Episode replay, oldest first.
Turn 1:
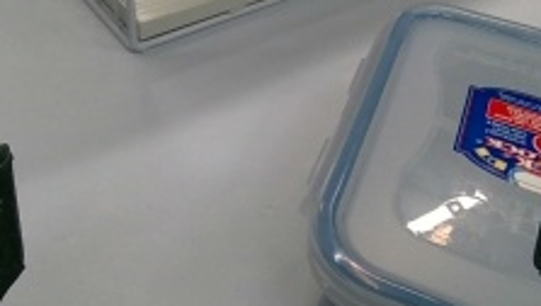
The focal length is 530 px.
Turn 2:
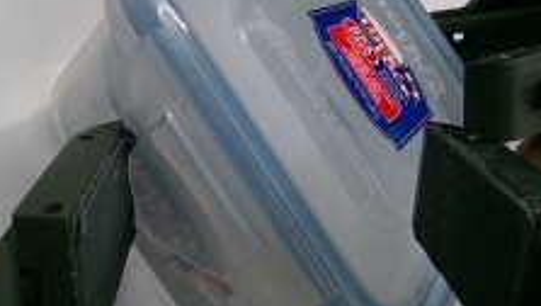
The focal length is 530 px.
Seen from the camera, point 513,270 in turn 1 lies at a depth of 4.9 inches.
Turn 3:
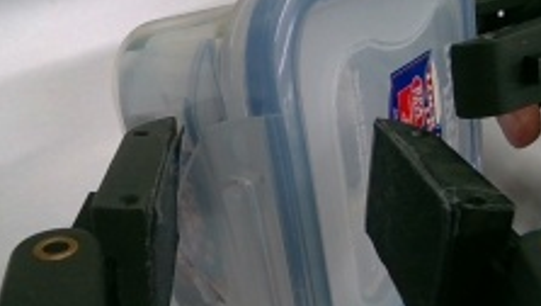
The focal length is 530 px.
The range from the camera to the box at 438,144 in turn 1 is 5.9 inches.
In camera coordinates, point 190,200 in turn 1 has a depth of 7.4 inches.
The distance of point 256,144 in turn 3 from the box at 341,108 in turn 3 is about 1.1 inches.
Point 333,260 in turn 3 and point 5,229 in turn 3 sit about 3.4 inches from each other.
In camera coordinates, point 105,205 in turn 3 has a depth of 3.0 inches.
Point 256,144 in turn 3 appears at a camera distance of 3.8 inches.
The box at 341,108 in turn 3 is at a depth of 4.6 inches.
